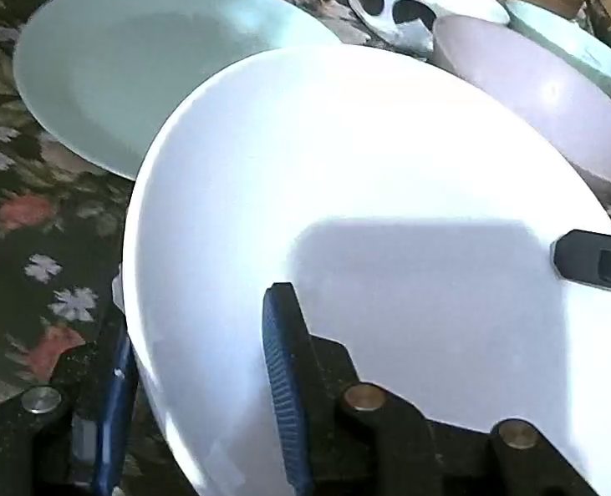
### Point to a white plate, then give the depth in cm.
(x=382, y=218), 17.3 centimeters

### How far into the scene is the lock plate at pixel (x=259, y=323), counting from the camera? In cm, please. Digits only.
Not in frame.

